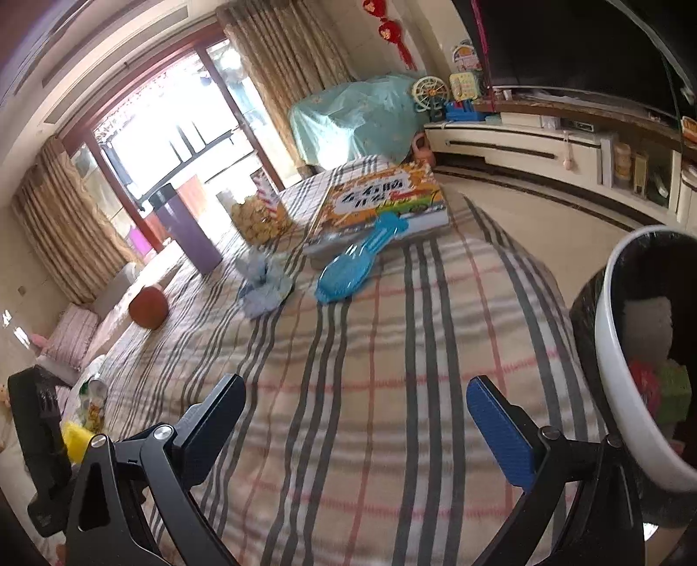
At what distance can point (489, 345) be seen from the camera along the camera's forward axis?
14.1cm

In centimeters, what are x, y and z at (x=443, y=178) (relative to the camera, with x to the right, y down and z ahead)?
(54.5, -73.4, 145.3)

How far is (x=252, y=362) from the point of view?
0.225 m

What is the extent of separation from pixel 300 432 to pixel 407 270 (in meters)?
0.148

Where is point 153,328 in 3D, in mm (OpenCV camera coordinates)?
(-385, 55, 409)

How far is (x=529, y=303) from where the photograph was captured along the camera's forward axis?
0.139 meters

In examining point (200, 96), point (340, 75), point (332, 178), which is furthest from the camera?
point (200, 96)

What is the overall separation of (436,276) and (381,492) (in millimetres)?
154

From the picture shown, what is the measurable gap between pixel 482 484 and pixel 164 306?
1.798 ft

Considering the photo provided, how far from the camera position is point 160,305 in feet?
1.373

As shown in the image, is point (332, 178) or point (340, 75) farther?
point (340, 75)

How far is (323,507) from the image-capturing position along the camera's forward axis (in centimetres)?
11.7

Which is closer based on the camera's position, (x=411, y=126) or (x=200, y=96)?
(x=411, y=126)

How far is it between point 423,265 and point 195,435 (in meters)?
0.195

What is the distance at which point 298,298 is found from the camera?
26.0cm

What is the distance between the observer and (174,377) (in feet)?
0.839

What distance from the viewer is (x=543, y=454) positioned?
5.2cm

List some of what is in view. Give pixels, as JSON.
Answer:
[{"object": "black liner", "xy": [590, 326]}]
